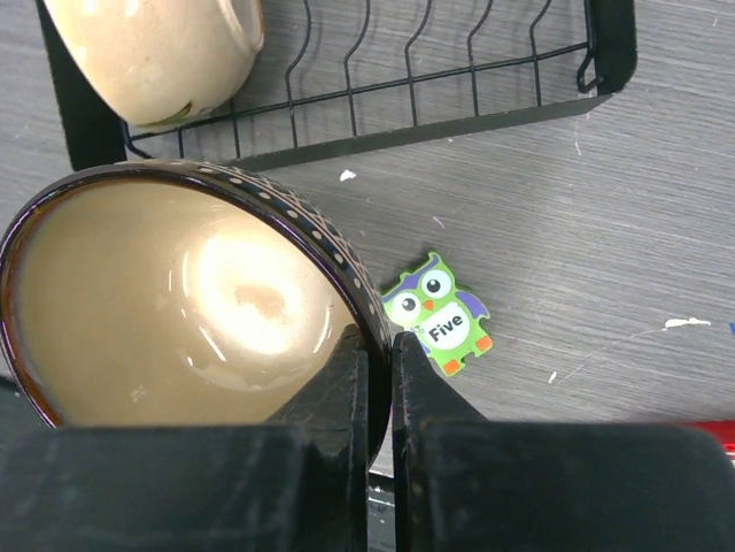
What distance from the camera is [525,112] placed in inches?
10.00

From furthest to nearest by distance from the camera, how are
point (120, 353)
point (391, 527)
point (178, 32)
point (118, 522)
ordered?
1. point (391, 527)
2. point (178, 32)
3. point (120, 353)
4. point (118, 522)

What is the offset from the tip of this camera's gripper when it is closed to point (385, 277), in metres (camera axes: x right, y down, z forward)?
(0.007, -0.019, 0.173)

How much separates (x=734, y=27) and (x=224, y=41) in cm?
28.5

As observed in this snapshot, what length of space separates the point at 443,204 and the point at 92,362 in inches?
8.46

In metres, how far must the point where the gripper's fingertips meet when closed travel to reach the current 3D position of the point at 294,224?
0.052

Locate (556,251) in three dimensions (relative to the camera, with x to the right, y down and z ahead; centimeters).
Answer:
(11.9, -1.5, 30.6)

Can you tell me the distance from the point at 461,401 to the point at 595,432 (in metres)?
0.058

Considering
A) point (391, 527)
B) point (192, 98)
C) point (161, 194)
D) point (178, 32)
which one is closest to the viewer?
point (161, 194)

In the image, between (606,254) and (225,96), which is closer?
(225,96)

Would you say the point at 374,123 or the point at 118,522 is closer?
the point at 118,522

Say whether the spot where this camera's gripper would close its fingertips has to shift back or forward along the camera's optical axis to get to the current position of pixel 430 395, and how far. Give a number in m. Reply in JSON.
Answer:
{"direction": "back", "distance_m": 0.057}

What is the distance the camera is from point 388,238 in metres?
0.319

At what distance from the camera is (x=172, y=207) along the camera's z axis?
0.152 meters

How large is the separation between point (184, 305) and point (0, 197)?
0.867 ft

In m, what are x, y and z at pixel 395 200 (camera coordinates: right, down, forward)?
(0.018, -0.048, 0.315)

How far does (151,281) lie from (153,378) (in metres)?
0.033

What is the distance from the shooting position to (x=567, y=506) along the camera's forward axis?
0.098ft

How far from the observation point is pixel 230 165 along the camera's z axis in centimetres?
31.1

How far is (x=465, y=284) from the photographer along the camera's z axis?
316mm

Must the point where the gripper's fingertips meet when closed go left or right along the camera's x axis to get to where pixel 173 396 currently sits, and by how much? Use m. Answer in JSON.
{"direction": "left", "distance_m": 0.071}

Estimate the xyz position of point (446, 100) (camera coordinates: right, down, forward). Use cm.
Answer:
(4.9, -10.7, 30.3)

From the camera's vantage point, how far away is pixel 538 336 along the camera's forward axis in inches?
12.34

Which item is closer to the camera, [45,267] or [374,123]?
[45,267]

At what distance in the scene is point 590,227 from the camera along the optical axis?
11.85 inches

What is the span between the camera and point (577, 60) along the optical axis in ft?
0.954

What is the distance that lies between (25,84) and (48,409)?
0.279 m
